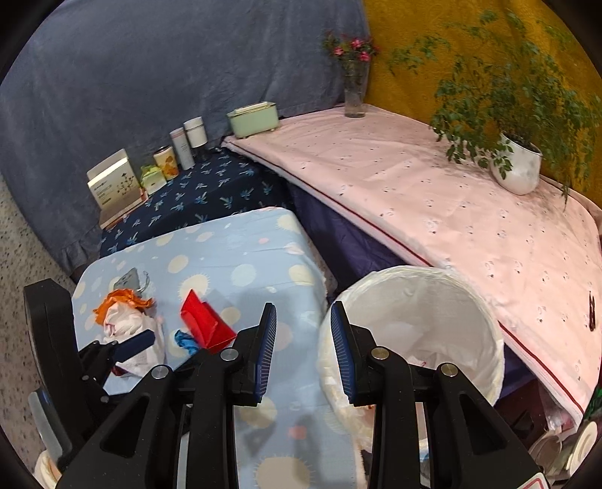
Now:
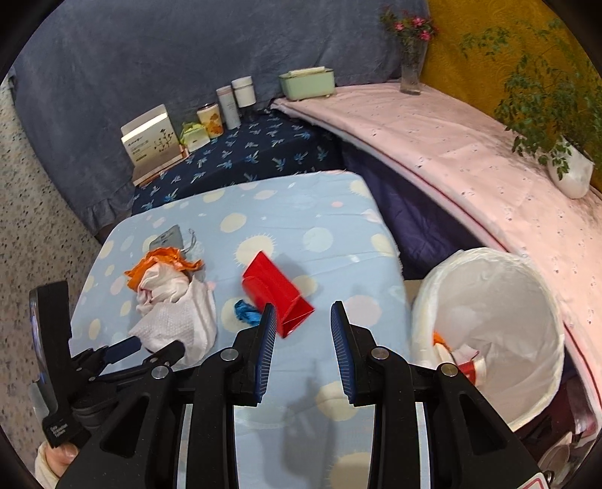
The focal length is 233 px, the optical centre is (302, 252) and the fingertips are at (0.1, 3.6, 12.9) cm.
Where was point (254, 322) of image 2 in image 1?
[189, 347]
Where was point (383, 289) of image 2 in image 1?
[297, 314]
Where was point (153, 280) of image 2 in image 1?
[115, 316]
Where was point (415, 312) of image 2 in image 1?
[321, 334]
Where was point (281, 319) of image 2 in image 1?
[206, 344]
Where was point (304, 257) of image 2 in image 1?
[232, 291]
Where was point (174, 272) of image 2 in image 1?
[130, 309]
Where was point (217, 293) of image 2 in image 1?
[164, 326]
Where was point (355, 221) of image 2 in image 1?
[277, 255]
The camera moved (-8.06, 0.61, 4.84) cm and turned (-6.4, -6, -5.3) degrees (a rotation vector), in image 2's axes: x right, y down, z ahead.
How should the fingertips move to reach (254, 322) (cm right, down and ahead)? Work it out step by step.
In image 1: (189, 347)
Lens distortion: too large to triangulate
Estimated depth ≈ 25.6 cm
Right of the camera ≈ -5.5 cm
Down from the camera ≈ 8.0 cm
From the fingertips = (right, down, depth) − fingertips = (-5.5, 8.0, 25.6) − (0.1, 3.6, 12.9) = (-5.6, 4.4, 12.7) cm
Is that point where the fingertips would close? no
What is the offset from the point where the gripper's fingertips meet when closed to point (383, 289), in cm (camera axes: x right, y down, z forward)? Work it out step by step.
In image 1: (297, 314)
Lens distortion: too large to triangulate
Estimated depth ≈ 27.2 cm
Right of the camera ≈ 10.0 cm
Down from the camera ≈ 4.5 cm
From the fingertips = (right, down, depth) − fingertips = (10.0, 4.5, 27.2) − (0.1, 3.6, 12.9) = (9.9, 0.9, 14.3) cm
Is that point where the fingertips would close? no
